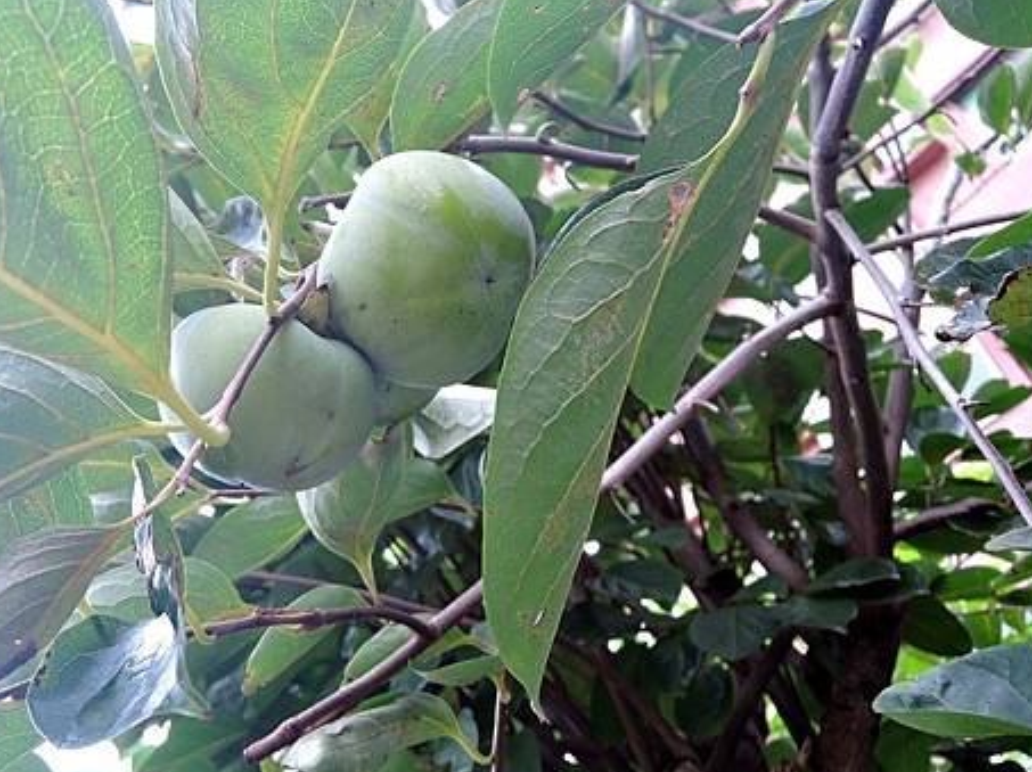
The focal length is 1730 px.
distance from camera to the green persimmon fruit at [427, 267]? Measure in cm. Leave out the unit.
42.7
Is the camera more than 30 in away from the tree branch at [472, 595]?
No.
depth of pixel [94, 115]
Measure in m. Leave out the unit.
0.369
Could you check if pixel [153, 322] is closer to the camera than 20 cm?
No.
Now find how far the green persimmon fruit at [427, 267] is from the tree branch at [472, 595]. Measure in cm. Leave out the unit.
13.6
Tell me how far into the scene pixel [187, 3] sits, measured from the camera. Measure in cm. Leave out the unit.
40.5
